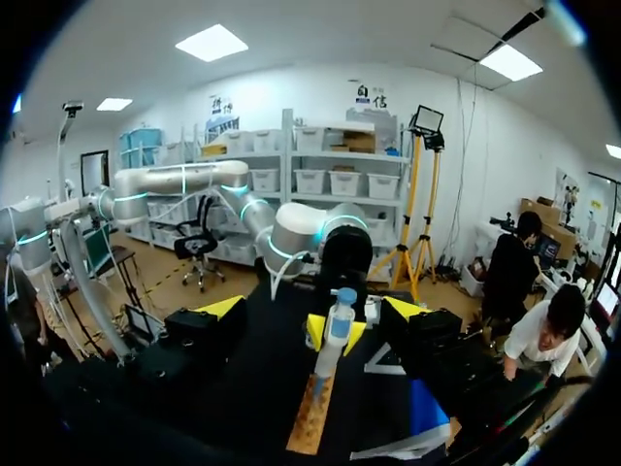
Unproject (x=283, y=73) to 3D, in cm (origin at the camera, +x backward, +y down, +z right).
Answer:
(-204.3, -194.0, -38.7)

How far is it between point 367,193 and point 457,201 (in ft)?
3.964

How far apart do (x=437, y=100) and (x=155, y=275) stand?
4137 millimetres

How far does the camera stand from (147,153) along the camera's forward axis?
235.1cm

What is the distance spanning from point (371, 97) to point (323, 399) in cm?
256.3

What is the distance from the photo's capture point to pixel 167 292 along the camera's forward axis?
1754 millimetres

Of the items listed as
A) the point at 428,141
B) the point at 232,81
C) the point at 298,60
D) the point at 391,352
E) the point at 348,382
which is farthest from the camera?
the point at 232,81

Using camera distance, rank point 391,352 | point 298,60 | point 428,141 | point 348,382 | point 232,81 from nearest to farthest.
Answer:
point 348,382 → point 391,352 → point 428,141 → point 298,60 → point 232,81

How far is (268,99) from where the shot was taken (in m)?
2.183

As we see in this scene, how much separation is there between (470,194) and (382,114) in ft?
4.886

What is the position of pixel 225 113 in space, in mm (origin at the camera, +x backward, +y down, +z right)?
(-2323, -1565, -1224)

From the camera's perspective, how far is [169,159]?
2145 millimetres

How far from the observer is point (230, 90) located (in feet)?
7.279

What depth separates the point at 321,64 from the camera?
6.341 ft

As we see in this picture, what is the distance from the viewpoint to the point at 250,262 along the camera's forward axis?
2290 mm

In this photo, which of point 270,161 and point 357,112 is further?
point 270,161

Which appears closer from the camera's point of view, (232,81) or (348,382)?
(348,382)

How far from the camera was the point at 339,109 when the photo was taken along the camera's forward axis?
2.080 meters

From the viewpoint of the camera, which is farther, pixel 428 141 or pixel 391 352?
pixel 428 141

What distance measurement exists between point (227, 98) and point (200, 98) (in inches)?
22.08

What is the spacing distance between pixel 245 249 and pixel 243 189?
1.681 metres

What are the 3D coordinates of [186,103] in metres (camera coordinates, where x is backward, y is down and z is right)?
(-2.367, -1.975, -2.044)

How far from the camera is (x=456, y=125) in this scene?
5.984 ft
